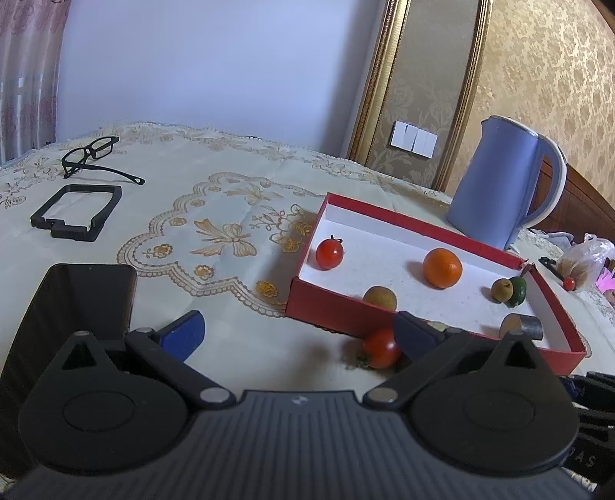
What is the depth value of the phone at 77,304? Give it in inches. A rough figure will do. Answer: 6
Which is closer to where the photo was taken from, the red tomato at 379,348 or the spot at 301,170? Answer: red tomato at 379,348
Is the spot at 381,369 further back in the scene than the spot at 336,167? (Y/N) Answer: N
Tell me the distance from the viewpoint to the spot at 324,388. Give it in inches. A rough figure will do. Answer: 6
For the spot at 365,448 and the spot at 453,67, which is farther from the camera? Answer: spot at 453,67
